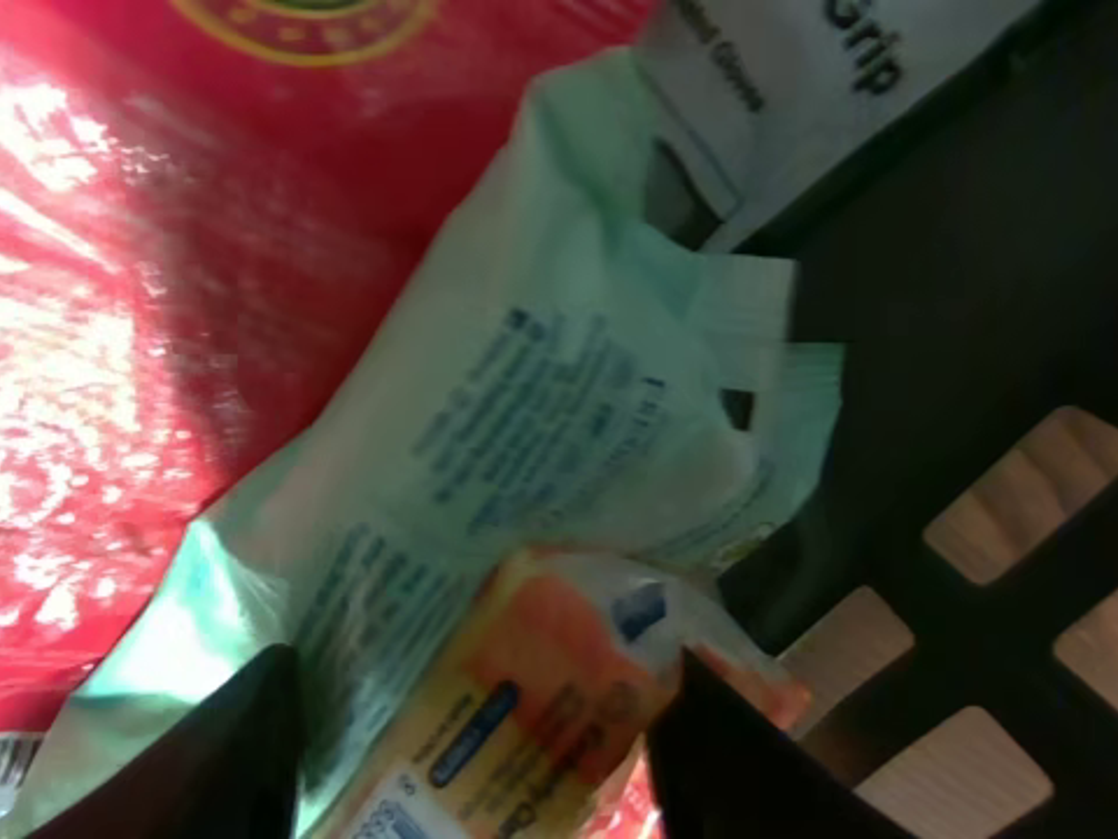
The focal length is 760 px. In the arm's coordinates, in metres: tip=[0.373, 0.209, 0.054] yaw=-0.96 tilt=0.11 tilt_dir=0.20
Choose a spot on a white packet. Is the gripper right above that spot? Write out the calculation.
White packet: pixel (401, 492)
Where the gripper would land: (459, 688)
Gap right in the image: about -0.007 m
Gap up in the image: about 0.027 m
Image right, in the arm's axes = (cos(yaw), sin(yaw)) = (cos(-0.96), sin(-0.96)) = (0.574, -0.819)
Image up, in the arm's axes = (-sin(yaw), cos(yaw)) = (0.819, 0.574)
Move = gap right * image right + gap up * image up = -0.007 * (0.574, -0.819) + 0.027 * (0.819, 0.574) = (0.018, 0.021) m
Target = tip + move = (0.373, 0.209) + (0.018, 0.021) = (0.391, 0.230) m
Length of the move = sqrt(0.018^2 + 0.021^2) = 0.028 m
Lined up (within 0.02 m)? 0.028 >= 0.02, so no
